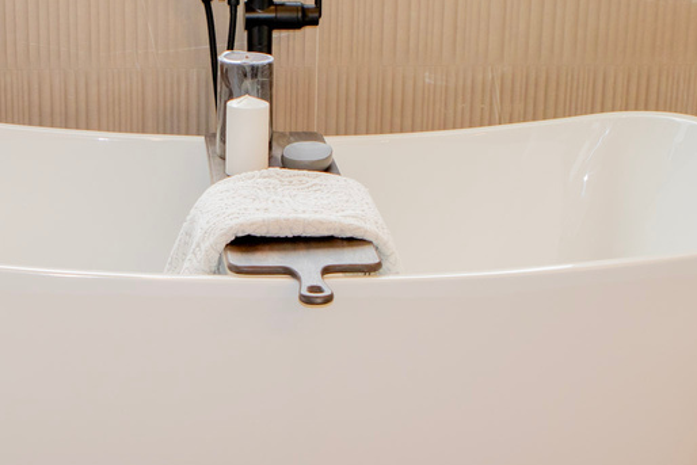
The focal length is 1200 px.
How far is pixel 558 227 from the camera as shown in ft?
8.40

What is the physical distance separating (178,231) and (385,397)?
87 cm

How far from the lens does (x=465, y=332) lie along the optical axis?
1.74m

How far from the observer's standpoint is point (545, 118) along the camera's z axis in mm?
2753

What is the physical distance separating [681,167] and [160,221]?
1.04 m

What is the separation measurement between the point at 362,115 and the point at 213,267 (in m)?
0.92

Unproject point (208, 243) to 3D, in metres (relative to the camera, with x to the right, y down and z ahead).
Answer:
(-0.21, 0.02, 1.82)

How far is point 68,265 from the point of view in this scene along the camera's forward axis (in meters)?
2.43

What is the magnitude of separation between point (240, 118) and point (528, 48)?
798mm

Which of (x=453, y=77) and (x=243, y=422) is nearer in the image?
(x=243, y=422)

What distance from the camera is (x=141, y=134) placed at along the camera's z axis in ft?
7.99

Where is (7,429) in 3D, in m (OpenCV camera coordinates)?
(-0.50, 0.29, 1.72)

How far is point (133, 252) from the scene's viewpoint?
2.47 metres

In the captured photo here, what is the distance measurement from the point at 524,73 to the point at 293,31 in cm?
53

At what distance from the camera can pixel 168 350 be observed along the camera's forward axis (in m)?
1.69

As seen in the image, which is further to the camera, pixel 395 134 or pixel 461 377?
pixel 395 134

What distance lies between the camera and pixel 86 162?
241 cm

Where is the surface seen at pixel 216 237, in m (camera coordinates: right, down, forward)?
(-0.20, 0.01, 1.81)

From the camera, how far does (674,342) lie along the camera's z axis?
181cm

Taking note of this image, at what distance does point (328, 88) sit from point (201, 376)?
3.51ft

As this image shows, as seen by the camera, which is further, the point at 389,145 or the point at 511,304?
the point at 389,145
